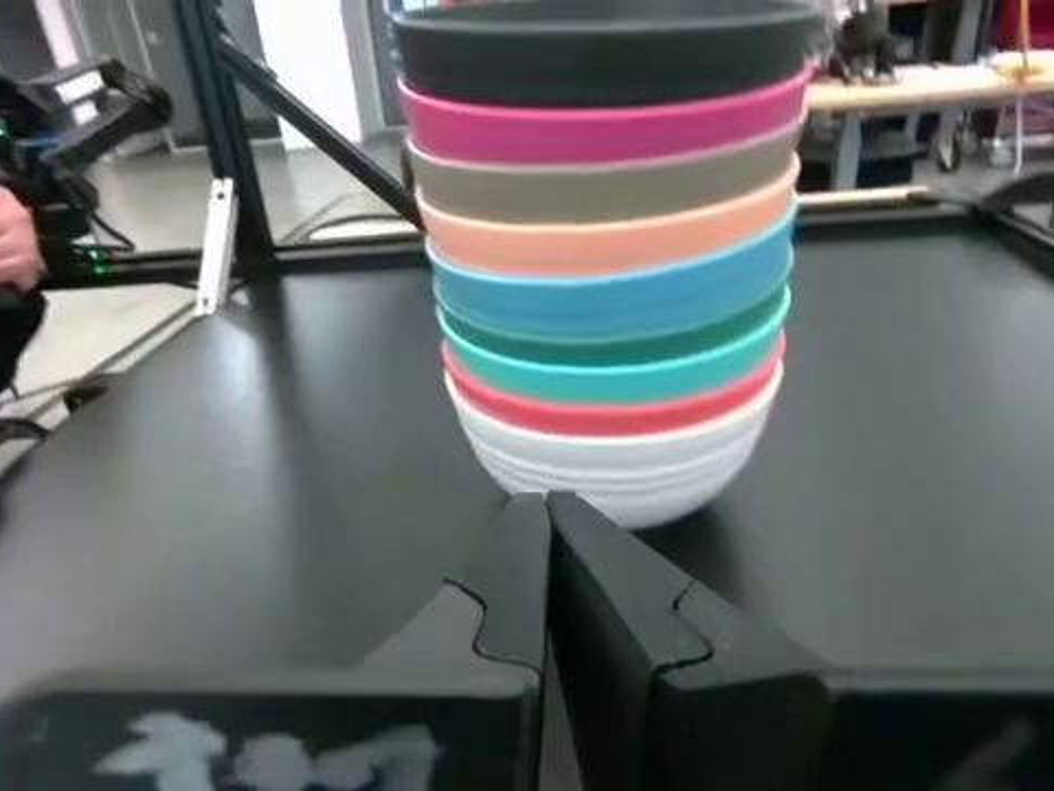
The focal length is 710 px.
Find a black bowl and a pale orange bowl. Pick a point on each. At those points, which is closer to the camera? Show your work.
Black bowl: at (545, 53), depth: about 21.2 cm
Pale orange bowl: at (506, 249), depth: about 25.0 cm
Comparison: 21.2 < 25.0
Closer: black bowl
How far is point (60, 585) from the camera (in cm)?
35.6
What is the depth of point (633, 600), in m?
0.069
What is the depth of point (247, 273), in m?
0.813
